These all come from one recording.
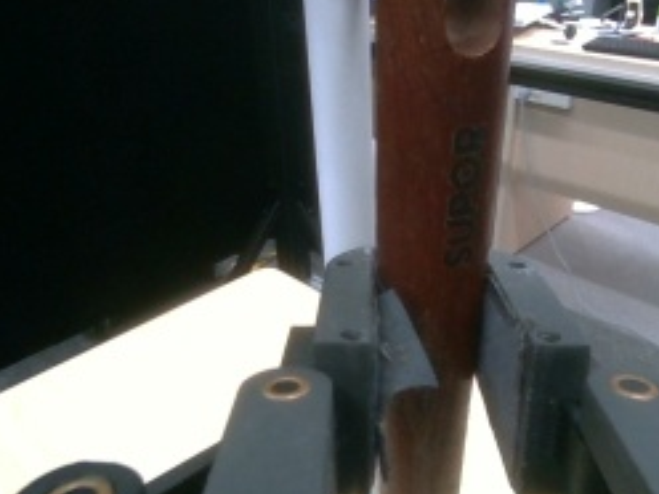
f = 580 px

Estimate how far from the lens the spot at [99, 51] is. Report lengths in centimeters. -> ~125 centimetres
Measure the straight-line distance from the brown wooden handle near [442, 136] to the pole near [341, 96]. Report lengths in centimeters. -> ~9 centimetres
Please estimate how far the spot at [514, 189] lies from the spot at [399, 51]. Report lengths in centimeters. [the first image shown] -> ~196 centimetres
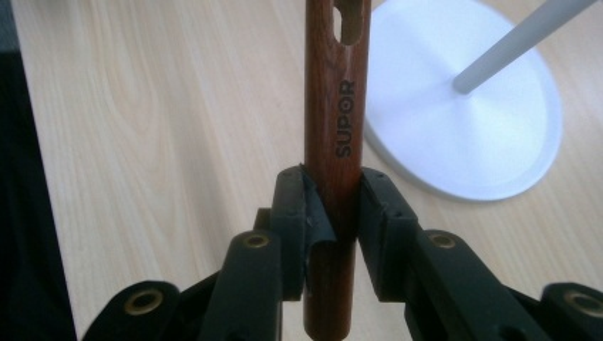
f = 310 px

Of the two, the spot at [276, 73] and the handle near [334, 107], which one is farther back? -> the spot at [276, 73]
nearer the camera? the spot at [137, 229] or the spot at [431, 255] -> the spot at [431, 255]
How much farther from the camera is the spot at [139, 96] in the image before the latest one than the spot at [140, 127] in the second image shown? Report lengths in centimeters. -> 112 centimetres
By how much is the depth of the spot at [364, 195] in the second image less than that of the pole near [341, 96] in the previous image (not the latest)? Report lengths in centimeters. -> 8 centimetres
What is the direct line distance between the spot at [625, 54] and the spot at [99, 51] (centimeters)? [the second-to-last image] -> ~132 centimetres
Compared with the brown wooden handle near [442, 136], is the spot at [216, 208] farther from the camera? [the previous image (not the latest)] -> yes
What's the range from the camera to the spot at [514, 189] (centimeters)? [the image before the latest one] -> ~193 centimetres
